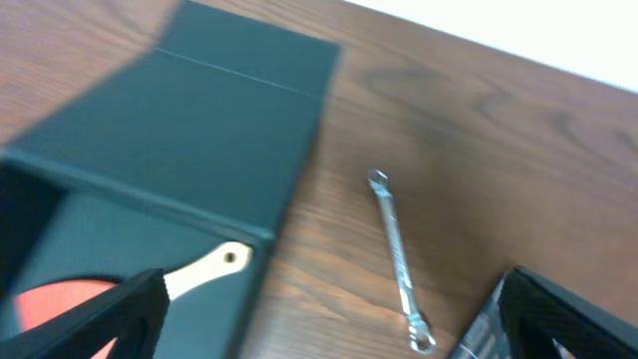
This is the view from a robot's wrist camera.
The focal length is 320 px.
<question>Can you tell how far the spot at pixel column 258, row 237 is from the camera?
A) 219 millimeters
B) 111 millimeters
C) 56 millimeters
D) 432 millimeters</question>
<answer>A) 219 millimeters</answer>
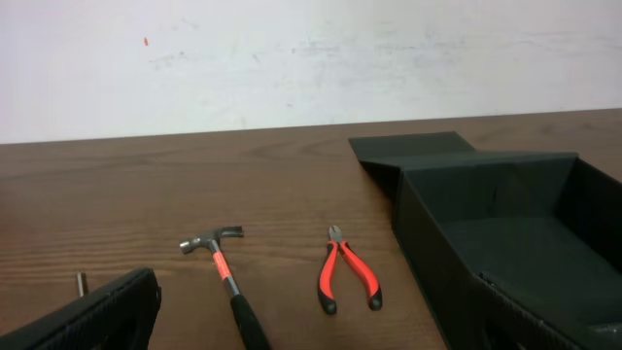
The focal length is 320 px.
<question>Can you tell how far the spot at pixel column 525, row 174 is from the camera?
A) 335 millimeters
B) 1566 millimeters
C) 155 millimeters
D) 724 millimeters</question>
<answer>A) 335 millimeters</answer>
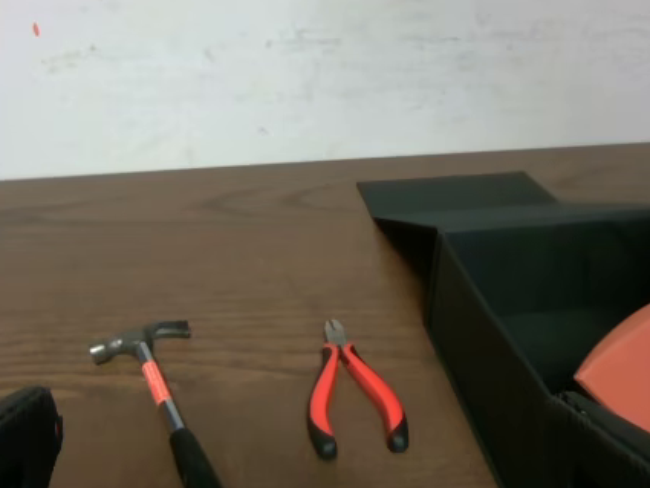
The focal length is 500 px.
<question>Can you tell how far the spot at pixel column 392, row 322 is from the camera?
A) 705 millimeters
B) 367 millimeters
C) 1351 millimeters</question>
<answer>B) 367 millimeters</answer>
